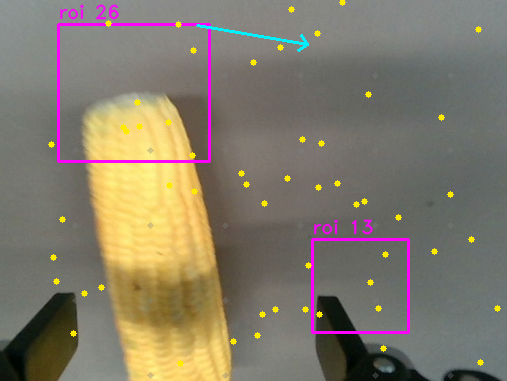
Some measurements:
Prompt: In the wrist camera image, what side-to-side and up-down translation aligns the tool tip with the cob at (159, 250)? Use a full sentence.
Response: Before approaching the cob at (159, 250), the arm must first move 1.6cm to the left and 2.2cm up.

